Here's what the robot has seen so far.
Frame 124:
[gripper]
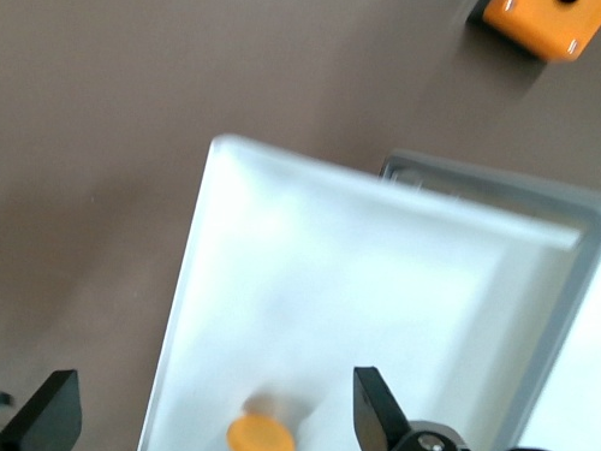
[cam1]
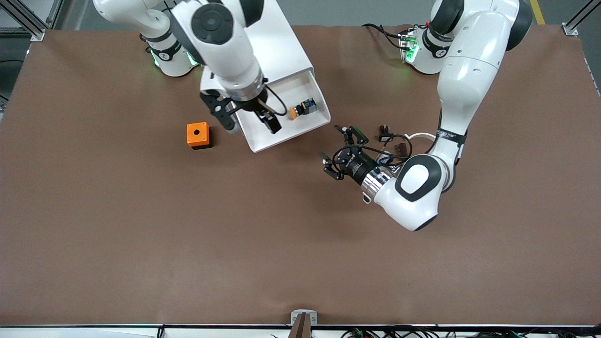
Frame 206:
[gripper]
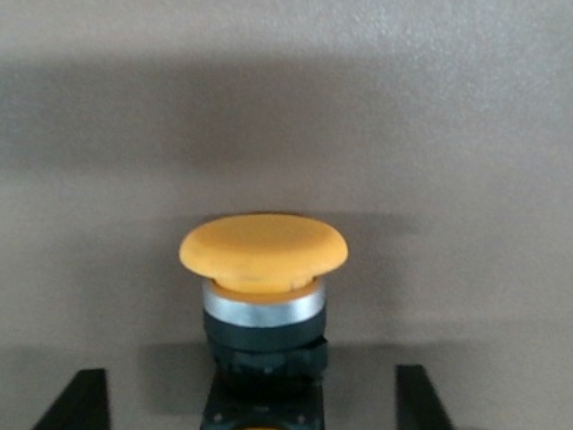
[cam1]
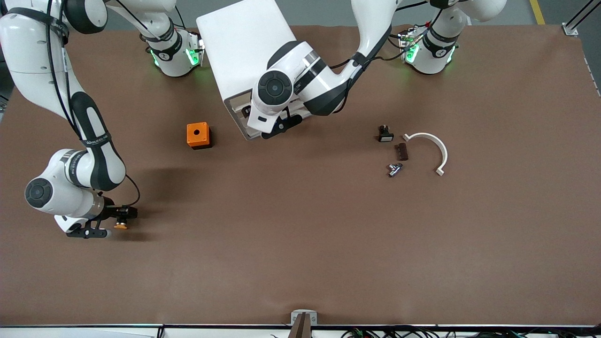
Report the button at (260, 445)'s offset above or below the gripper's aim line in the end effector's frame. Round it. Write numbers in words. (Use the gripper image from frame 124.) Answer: Down eight centimetres
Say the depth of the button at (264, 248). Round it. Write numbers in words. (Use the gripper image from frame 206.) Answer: Thirteen centimetres
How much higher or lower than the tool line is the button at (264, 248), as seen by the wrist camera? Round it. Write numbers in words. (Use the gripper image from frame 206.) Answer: Up five centimetres
